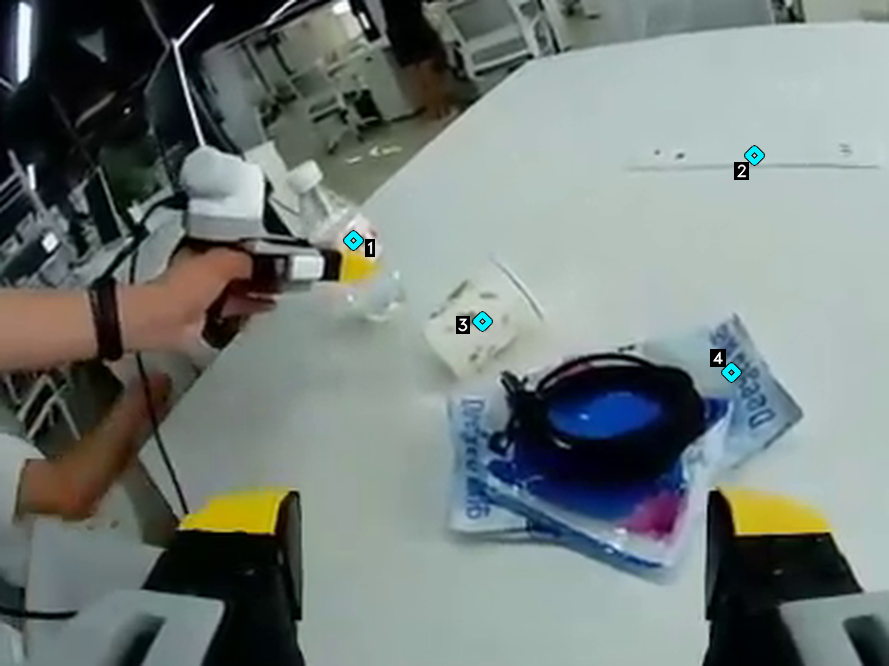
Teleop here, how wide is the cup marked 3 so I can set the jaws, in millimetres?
Approx. 82 mm
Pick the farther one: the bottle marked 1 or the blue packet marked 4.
The bottle
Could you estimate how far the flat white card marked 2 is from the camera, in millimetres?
Approx. 475 mm
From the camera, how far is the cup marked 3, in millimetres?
Approx. 363 mm
